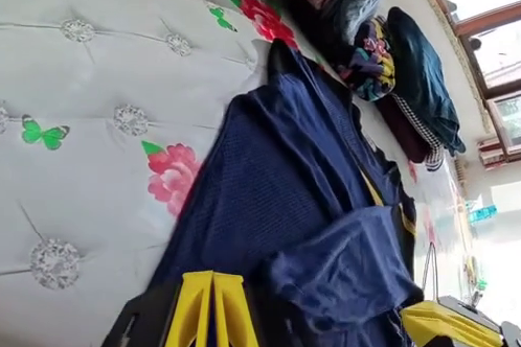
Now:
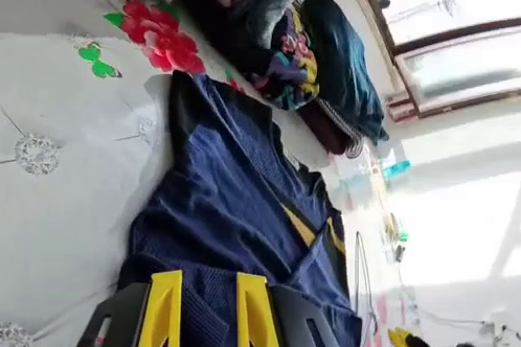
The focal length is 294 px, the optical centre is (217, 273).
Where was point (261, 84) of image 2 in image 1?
[345, 74]
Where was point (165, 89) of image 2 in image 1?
[267, 47]
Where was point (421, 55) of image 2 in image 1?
[510, 100]
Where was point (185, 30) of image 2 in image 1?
[285, 22]
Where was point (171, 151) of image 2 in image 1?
[266, 77]
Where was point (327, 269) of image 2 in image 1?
[393, 236]
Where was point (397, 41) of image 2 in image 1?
[488, 84]
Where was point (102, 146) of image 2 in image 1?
[218, 58]
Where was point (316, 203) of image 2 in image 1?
[389, 184]
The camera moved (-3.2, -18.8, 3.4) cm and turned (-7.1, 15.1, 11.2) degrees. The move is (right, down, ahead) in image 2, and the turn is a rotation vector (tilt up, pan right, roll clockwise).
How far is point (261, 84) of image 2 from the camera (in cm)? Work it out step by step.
Same point in image 1: (345, 74)
Lens distortion: too large to triangulate
Depth ≈ 48.2 cm
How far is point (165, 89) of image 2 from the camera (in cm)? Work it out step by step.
Same point in image 1: (267, 47)
Lens distortion: too large to triangulate
Depth ≈ 30.7 cm
